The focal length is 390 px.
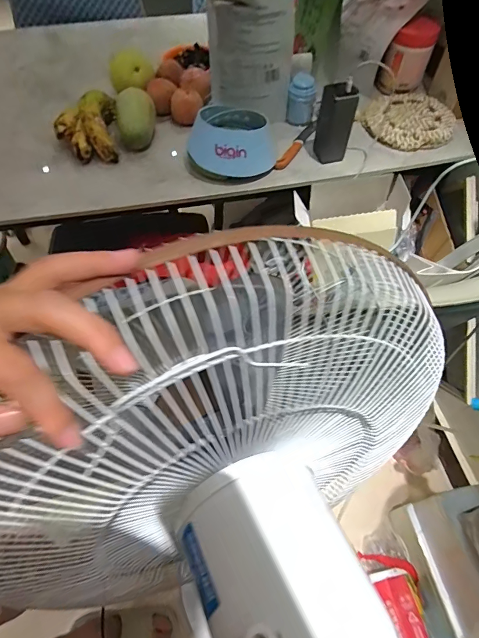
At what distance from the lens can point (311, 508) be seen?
0.279 m

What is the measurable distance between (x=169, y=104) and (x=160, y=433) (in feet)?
2.652

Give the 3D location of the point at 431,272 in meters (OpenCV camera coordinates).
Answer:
(0.294, -0.072, 0.593)

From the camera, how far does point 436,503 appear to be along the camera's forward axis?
0.903m

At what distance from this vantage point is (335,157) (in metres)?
0.776

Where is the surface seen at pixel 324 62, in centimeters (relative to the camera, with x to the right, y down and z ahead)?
(18.8, -57.0, 85.9)

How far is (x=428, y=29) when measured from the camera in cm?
80.8

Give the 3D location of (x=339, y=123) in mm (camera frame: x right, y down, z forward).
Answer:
(187, -364, 720)

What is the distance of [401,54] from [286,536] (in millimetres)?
978

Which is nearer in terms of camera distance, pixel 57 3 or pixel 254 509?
pixel 254 509

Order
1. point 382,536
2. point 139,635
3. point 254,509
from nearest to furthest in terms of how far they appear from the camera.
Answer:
1. point 254,509
2. point 139,635
3. point 382,536

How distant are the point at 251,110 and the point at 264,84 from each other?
53mm

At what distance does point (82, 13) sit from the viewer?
3.944 feet

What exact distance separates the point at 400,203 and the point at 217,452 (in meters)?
0.599

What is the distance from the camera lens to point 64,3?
3.847ft

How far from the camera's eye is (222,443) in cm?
24.6

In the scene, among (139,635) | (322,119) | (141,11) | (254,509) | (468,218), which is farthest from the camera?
(141,11)

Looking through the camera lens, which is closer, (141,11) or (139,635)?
(139,635)

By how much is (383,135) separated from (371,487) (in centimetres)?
100.0

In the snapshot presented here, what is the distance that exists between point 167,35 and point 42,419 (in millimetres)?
1291

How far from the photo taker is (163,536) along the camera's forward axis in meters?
0.305

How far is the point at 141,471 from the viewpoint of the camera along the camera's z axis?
0.224 metres

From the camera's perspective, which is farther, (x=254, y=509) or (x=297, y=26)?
(x=297, y=26)
